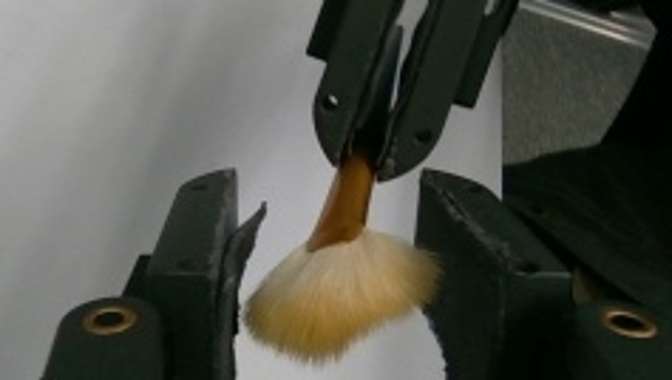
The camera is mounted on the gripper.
Input: What's the range from the camera to the point at x=72, y=299 (inches)?
Output: Approximately 8.5 inches.
Input: How far back from the lens is the bristles near x=333, y=296 (inches)?
Output: It's roughly 3.6 inches from the lens.
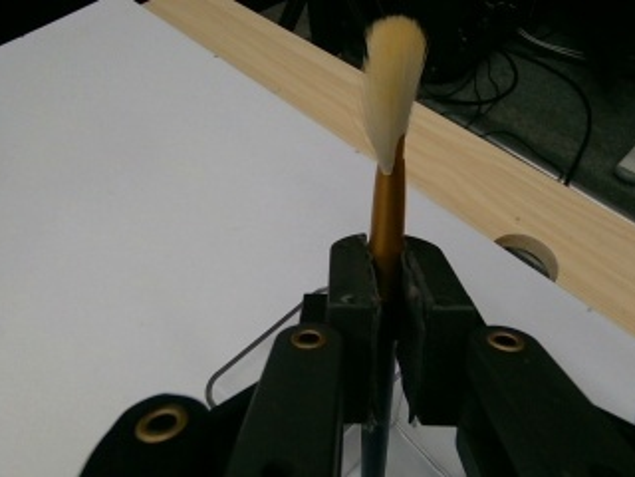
Input: What's the range from the camera to the point at x=104, y=420 (inches)?
Output: Approximately 9.9 inches.
Input: How far back from the lens is the point at x=239, y=307 (inches)?
Output: It's roughly 11.1 inches from the lens.
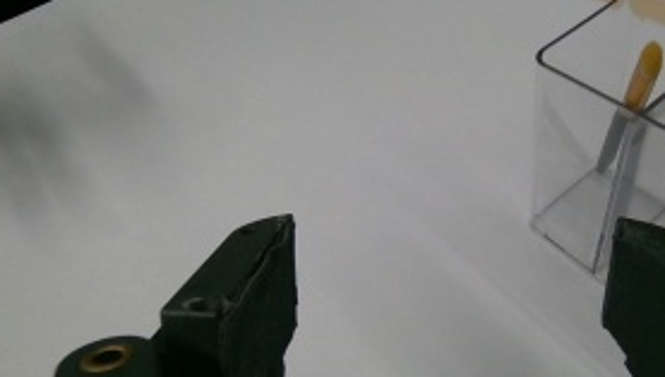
Input: What's the range from the camera to the point at x=661, y=320 (inches)?
Output: Approximately 3.0 inches.
Input: How far back from the lens is the point at x=238, y=8 (inches)?
Output: It's roughly 18.7 inches from the lens.
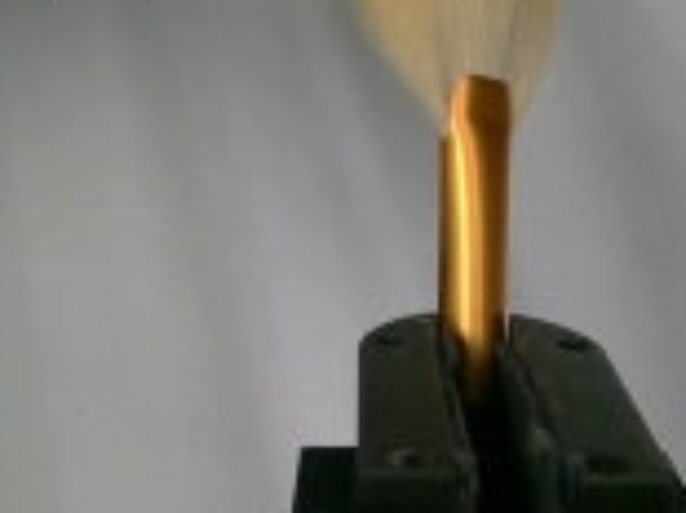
Input: What's the range from the camera to the makeup brush near x=462, y=37 (inches)?
Output: Approximately 3.5 inches.
Input: How far back from the lens is the point at x=334, y=205 (inches)?
Output: It's roughly 9.9 inches from the lens.
